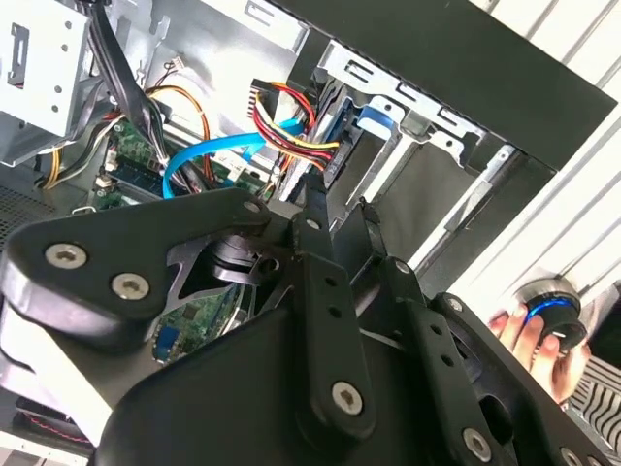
range delta the spot at pixel (470, 354) minus the spot at pixel (79, 404): 4.3 cm
the spot at pixel (28, 206)-the blue-ringed knob near (552, 316) closer to camera: The spot at pixel (28, 206)
depth at the spot at pixel (363, 25): 15.1 cm
camera range to the spot at pixel (241, 165): 30.9 cm
the spot at pixel (587, 130) depth (from camera): 16.8 cm
the spot at pixel (327, 288) depth from viewpoint: 8.7 cm
line length the blue-ringed knob near (552, 316) to the spot at pixel (241, 165): 35.3 cm
